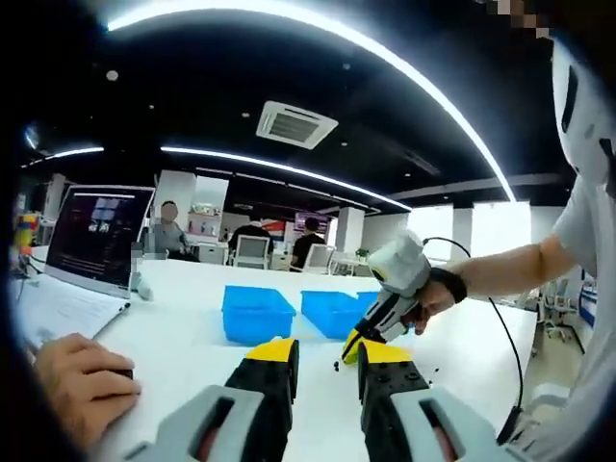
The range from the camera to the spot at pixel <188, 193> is 3.64 m.
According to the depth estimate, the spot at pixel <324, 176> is 4.15 m from the camera.
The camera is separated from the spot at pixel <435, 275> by 0.25 m.
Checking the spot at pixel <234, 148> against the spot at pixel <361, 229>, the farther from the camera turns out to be the spot at pixel <361, 229>.
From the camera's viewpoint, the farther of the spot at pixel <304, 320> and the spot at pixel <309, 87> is the spot at pixel <309, 87>.
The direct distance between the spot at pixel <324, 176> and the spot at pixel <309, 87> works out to 2.47 m.
